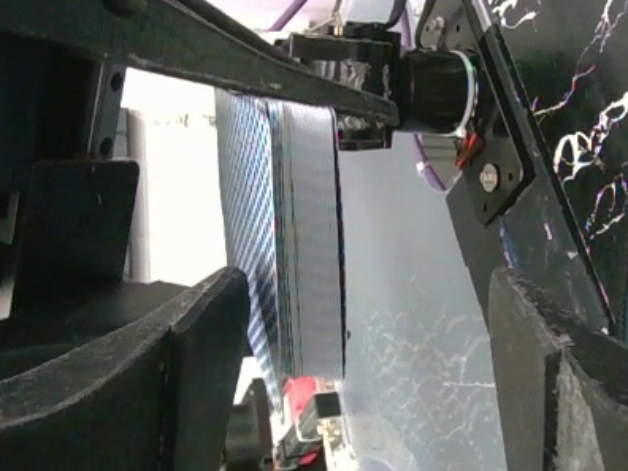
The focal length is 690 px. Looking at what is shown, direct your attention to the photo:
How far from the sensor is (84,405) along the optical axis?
0.08m

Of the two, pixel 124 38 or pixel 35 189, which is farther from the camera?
pixel 35 189

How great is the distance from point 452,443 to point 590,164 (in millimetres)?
280

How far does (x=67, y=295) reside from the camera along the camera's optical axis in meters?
0.21

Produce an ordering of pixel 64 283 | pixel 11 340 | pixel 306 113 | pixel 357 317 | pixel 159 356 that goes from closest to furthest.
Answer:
pixel 159 356 < pixel 306 113 < pixel 11 340 < pixel 64 283 < pixel 357 317

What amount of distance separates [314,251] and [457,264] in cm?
42.1

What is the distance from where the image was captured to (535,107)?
17.06 inches

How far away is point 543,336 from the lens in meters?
0.10

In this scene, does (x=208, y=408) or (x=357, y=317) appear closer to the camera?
(x=208, y=408)

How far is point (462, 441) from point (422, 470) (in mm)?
89

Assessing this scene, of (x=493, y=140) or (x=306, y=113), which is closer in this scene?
(x=306, y=113)

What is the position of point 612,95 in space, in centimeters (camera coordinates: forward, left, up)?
(36.0, -16.6, 7.7)

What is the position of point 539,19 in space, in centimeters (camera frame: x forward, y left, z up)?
(42.5, -14.7, 14.0)

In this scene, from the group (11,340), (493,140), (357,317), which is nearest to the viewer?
(11,340)

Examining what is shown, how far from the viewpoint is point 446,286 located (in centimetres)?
56.5

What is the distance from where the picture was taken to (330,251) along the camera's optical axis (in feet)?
0.46

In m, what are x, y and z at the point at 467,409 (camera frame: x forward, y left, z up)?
(0.533, -0.120, -0.136)

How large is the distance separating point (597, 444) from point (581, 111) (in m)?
0.36

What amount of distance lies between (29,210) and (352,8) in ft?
2.14

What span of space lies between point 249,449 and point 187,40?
3.249 ft

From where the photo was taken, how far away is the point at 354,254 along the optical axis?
2.612 feet

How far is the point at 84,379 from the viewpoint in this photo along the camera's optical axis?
3.48 inches

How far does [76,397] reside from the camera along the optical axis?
0.08 m
